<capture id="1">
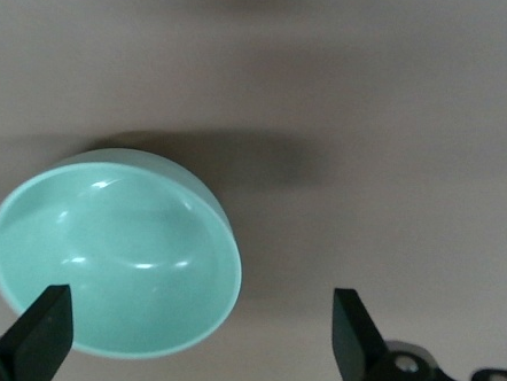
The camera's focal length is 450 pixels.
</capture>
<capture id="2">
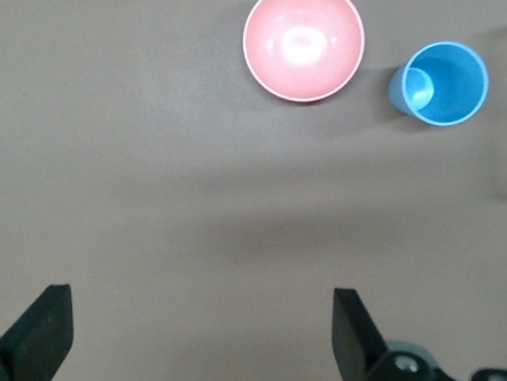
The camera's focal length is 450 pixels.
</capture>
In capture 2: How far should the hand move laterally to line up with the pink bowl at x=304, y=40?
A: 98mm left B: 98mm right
B
